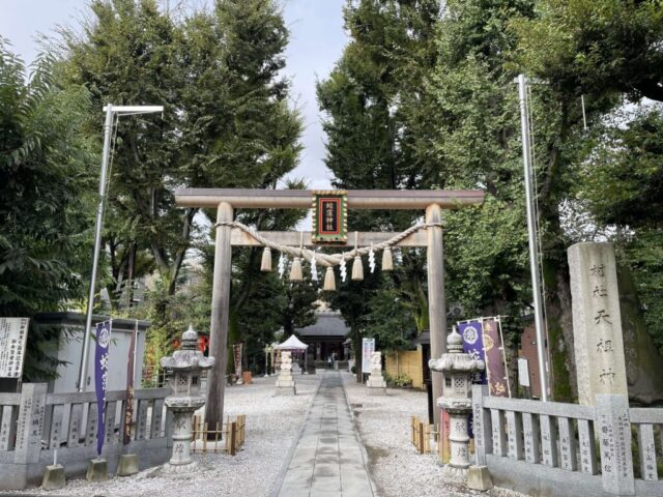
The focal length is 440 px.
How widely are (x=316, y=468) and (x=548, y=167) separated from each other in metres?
8.19

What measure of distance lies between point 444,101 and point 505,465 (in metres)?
9.81

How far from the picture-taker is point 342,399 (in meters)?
17.5

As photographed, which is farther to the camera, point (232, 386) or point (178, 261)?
point (232, 386)

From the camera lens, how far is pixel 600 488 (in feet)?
15.5

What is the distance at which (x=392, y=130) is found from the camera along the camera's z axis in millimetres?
21172

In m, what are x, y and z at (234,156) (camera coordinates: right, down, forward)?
(-3.94, -3.73, 18.03)

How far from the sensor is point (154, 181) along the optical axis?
58.3 feet

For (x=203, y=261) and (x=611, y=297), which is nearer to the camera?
(x=611, y=297)

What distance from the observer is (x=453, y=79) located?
12312 millimetres

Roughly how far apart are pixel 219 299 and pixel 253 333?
21561 mm

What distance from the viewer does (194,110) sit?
1778cm

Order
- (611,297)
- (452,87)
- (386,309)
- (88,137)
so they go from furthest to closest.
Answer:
(386,309) → (88,137) → (452,87) → (611,297)

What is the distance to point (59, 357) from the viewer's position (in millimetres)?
8000

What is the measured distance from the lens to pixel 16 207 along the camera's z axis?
6.40 meters

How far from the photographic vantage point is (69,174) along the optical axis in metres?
7.17

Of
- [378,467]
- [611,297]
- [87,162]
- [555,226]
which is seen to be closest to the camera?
[611,297]

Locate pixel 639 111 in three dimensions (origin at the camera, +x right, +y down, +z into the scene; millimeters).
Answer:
(5660, -2521, 8148)

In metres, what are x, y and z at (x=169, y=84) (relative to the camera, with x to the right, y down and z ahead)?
(-6.45, -6.53, 17.64)

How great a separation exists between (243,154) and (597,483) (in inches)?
648

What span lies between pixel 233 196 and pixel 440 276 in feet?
15.6

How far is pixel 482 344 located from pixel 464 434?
4.93ft

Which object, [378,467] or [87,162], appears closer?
[378,467]
